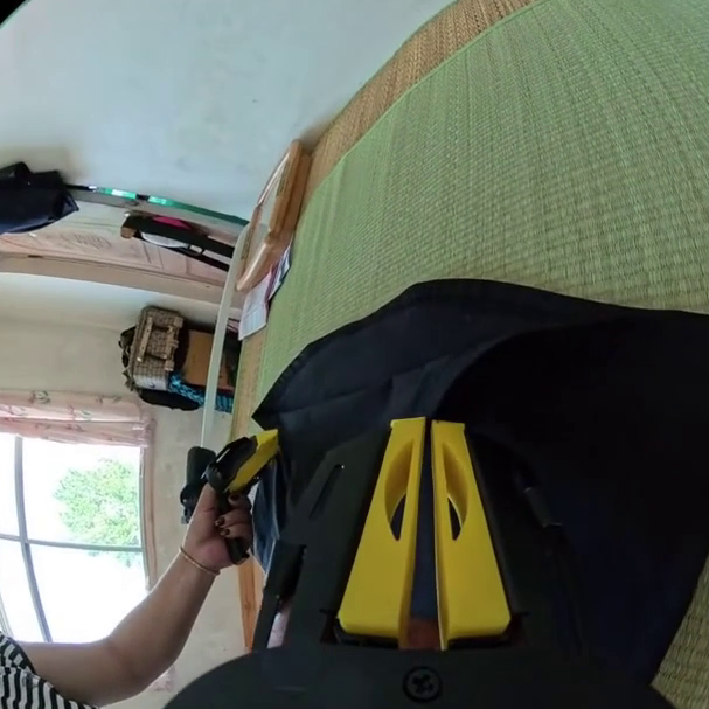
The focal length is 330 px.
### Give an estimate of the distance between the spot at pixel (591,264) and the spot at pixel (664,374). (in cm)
Just about 8.4 centimeters.

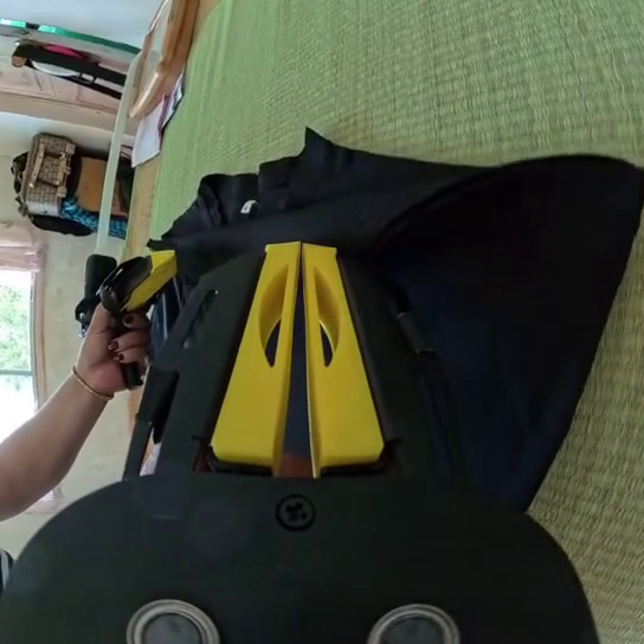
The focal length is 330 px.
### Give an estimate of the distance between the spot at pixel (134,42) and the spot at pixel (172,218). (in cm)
Just about 97.4 centimeters.

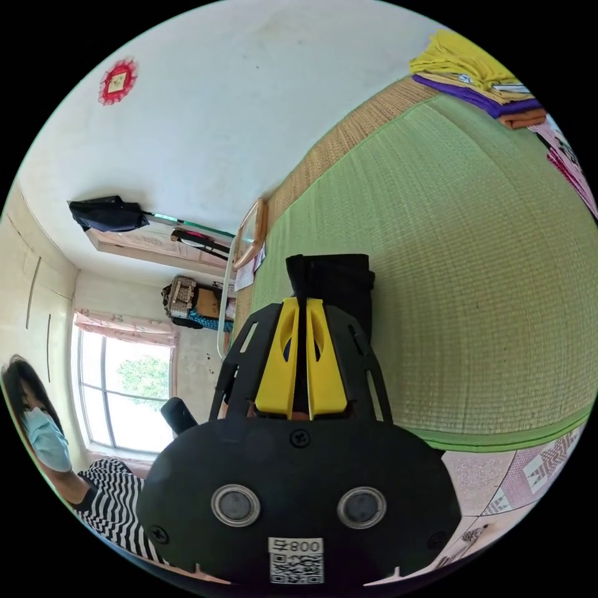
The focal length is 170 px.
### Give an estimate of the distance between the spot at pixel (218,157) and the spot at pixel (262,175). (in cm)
Just about 30.1 centimeters.

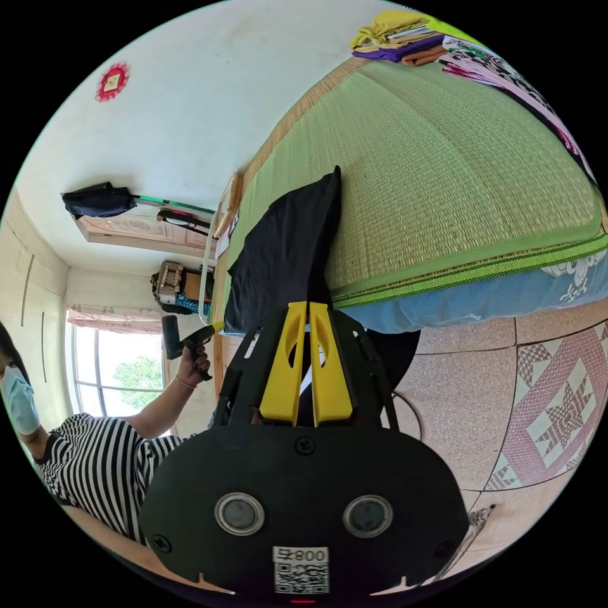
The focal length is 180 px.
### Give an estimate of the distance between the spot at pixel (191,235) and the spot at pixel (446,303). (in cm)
Just about 238.2 centimeters.

